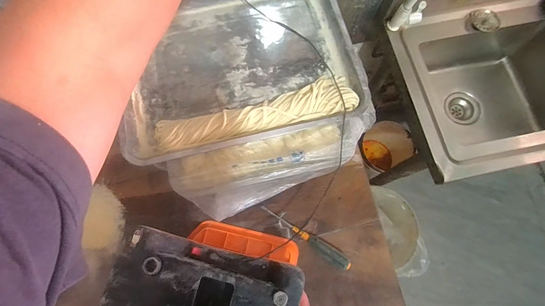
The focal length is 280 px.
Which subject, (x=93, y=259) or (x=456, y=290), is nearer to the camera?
(x=93, y=259)

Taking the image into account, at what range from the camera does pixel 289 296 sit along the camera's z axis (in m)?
0.406

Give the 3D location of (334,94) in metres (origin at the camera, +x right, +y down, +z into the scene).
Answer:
(0.111, -0.106, 0.502)

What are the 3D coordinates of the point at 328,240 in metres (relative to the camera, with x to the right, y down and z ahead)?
(0.107, 0.166, 0.532)

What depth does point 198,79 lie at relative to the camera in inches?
21.07

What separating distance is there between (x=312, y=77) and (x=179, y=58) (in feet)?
0.867

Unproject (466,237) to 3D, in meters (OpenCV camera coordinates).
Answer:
(0.915, 0.400, 1.315)

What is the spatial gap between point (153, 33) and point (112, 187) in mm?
443

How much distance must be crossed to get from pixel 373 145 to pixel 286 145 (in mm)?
1006

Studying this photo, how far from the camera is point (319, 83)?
521mm

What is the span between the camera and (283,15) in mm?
584

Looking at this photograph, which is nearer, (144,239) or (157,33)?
(157,33)

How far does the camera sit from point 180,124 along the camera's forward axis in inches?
19.32

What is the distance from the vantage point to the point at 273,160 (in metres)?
0.485

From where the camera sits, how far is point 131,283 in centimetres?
41.7

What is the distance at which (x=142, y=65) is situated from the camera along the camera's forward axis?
0.744 feet

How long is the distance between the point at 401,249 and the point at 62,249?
3.547 ft

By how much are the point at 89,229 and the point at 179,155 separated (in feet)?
0.827

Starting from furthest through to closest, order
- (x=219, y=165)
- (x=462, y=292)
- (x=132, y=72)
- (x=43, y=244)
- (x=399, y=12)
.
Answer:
(x=462, y=292)
(x=399, y=12)
(x=219, y=165)
(x=132, y=72)
(x=43, y=244)

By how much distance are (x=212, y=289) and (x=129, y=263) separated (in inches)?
5.20

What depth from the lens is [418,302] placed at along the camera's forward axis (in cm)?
123.6

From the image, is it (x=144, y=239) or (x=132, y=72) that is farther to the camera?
(x=144, y=239)

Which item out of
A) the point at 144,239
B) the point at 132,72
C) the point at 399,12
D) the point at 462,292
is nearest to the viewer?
the point at 132,72
